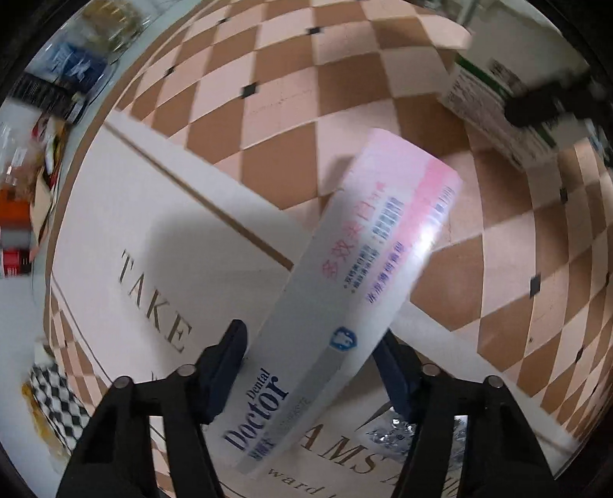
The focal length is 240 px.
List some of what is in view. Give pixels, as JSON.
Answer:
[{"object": "toothpaste box", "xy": [344, 299]}, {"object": "checkered tablecloth", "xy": [344, 114]}]

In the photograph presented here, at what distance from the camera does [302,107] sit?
0.502 ft

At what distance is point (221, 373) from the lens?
7.3 centimetres

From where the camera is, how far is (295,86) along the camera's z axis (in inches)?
6.18

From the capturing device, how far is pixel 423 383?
61 millimetres

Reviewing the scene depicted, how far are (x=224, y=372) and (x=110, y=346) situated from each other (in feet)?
0.814

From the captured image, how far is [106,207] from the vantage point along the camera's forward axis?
8.39 inches

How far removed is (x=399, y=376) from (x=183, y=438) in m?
0.068

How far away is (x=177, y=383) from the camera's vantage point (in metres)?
0.061

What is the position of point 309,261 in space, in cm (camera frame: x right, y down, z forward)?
(0.1, 0.5, 9.4)

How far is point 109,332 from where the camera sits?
0.197 m

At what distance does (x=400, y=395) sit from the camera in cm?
6.3

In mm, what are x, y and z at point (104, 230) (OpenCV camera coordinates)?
(-244, -27, 209)
